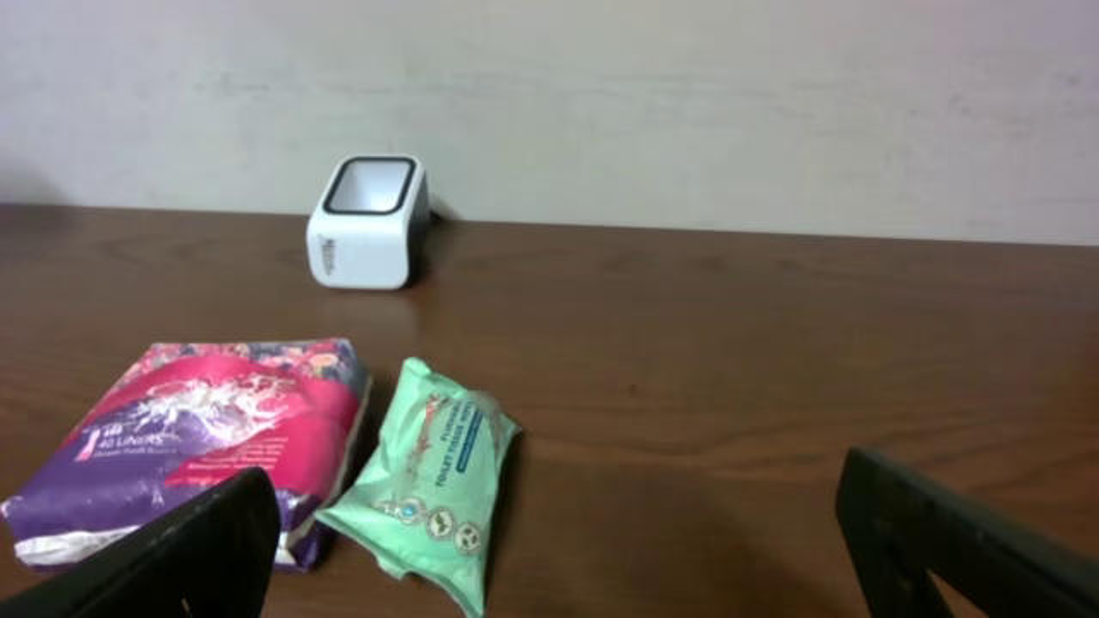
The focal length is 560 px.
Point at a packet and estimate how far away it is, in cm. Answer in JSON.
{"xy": [414, 508], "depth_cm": 24.3}
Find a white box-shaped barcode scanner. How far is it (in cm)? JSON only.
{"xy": [371, 215], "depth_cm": 46.4}
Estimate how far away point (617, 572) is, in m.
0.26
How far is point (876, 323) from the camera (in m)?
0.43
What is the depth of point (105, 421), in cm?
26.6
